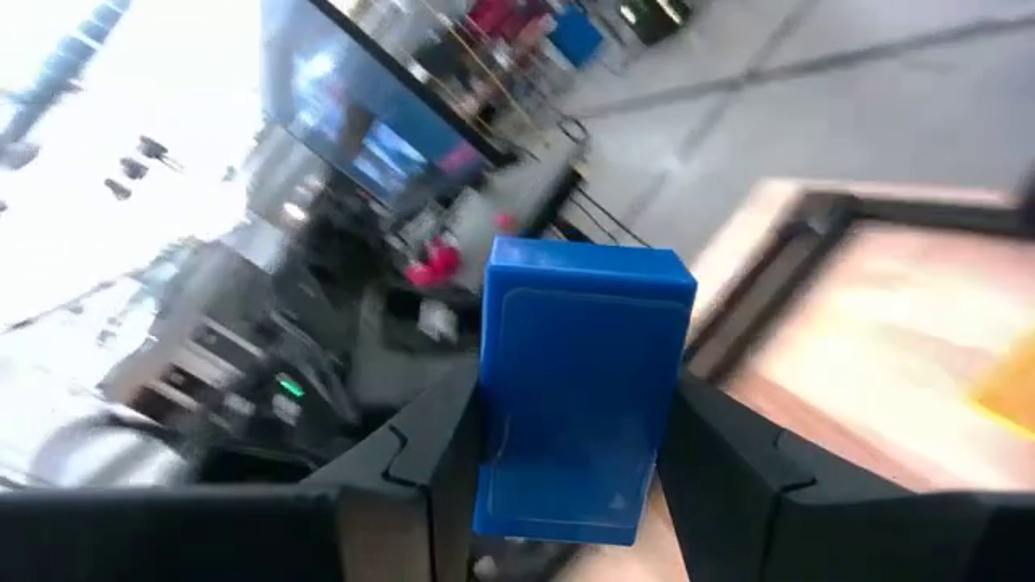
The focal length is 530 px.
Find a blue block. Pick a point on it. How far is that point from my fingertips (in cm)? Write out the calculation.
Where the fingertips would meet: pixel (567, 383), depth: about 10.9 cm
Blue block: pixel (587, 304), depth: about 8.6 cm
Forward = object depth - fingertip depth = 8.6 - 10.9 = -2.3 cm
Right of the fingertips: about 0.1 cm
Down from the fingertips: about -1.7 cm
Straight-line distance = sqrt(forward^2 + right^2 + down^2) = sqrt((-2.3)^2 + 0.1^2 + (-1.7)^2) = 2.9 cm
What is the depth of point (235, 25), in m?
3.59
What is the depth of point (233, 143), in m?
3.94
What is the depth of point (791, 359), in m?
0.49
